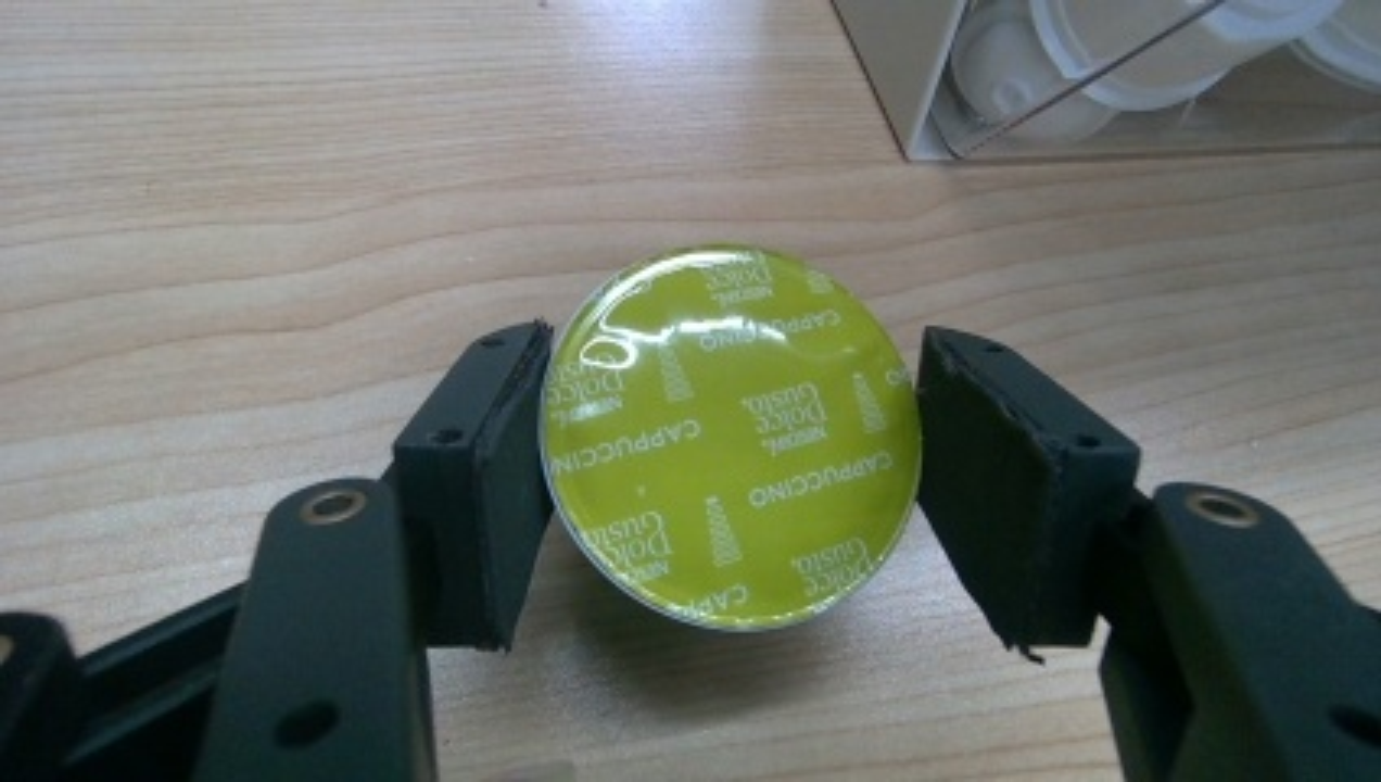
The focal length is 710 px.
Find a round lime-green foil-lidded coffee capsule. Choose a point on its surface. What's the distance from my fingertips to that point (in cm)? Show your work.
Where the fingertips would meet: at (721, 360), depth ≈ 10.8 cm
Round lime-green foil-lidded coffee capsule: at (731, 421), depth ≈ 8.7 cm
Ahead = object depth - fingertip depth = 8.7 - 10.8 = -2.1 cm
Right of the fingertips ≈ 0.0 cm
Down from the fingertips ≈ 0.8 cm
Distance = √(ahead² + right² + down²) = √((-2.1)² + 0.0² + 0.8²) = 2.2 cm
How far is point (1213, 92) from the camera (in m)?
0.175
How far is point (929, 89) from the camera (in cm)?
16.6
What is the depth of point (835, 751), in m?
0.111
